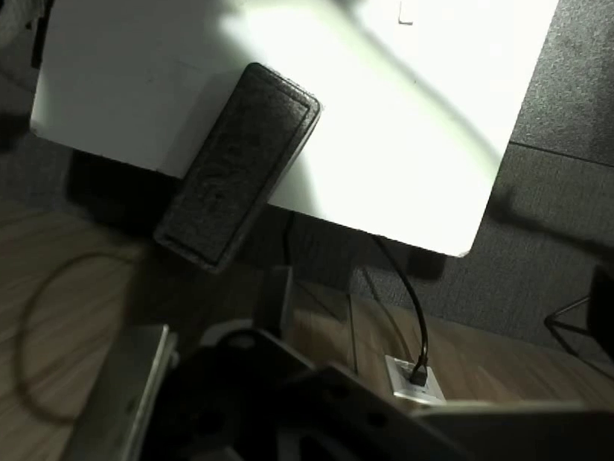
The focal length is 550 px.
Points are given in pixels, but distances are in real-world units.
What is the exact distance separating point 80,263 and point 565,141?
81.1 centimetres

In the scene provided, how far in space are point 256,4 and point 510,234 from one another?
1018 mm

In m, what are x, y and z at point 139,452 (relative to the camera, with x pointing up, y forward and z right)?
(-0.034, 0.085, -0.025)

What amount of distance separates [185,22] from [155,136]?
2.88 inches

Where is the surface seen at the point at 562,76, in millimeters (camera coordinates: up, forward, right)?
(112, 385, 186)

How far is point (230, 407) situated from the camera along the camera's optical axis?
0.381 feet

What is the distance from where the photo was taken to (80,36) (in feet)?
1.159

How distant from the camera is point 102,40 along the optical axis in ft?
1.155

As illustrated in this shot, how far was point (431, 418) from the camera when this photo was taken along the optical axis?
0.086 m

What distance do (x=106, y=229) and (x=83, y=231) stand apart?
6.2cm

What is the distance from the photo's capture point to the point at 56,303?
0.778 metres

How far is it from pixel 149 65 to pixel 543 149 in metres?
0.282

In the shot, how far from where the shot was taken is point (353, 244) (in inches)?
49.75

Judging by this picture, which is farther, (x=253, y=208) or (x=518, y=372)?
(x=518, y=372)

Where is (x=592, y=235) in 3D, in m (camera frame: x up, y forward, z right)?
(-0.012, 1.197, 0.649)

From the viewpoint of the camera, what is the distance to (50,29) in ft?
1.166

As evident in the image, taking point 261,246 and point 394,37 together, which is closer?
point 394,37

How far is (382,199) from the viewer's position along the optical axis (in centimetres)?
35.2

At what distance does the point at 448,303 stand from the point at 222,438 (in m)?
1.196

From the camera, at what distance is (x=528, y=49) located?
329 millimetres
